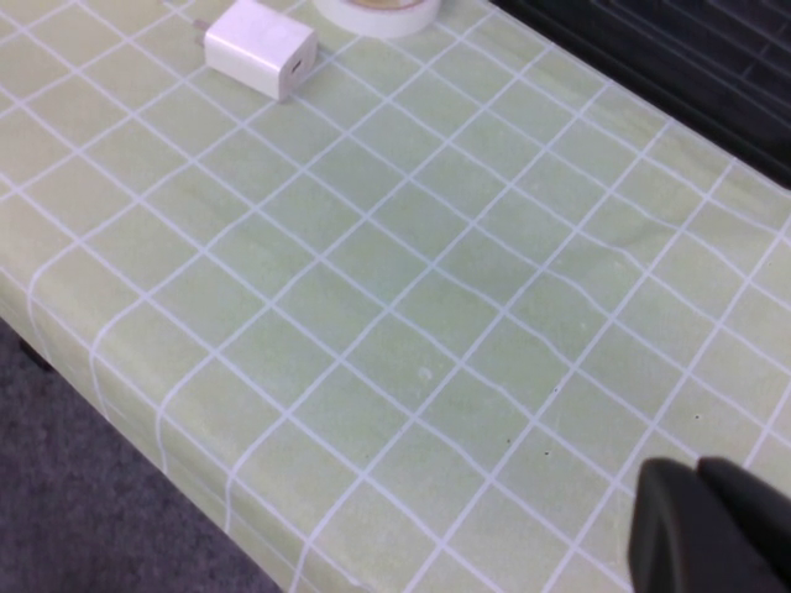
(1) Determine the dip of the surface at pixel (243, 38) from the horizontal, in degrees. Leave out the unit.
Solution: 5
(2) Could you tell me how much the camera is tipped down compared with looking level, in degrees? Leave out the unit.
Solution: 59
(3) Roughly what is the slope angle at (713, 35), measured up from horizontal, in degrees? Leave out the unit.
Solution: 3
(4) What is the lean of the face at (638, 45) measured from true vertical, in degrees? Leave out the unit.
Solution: 29
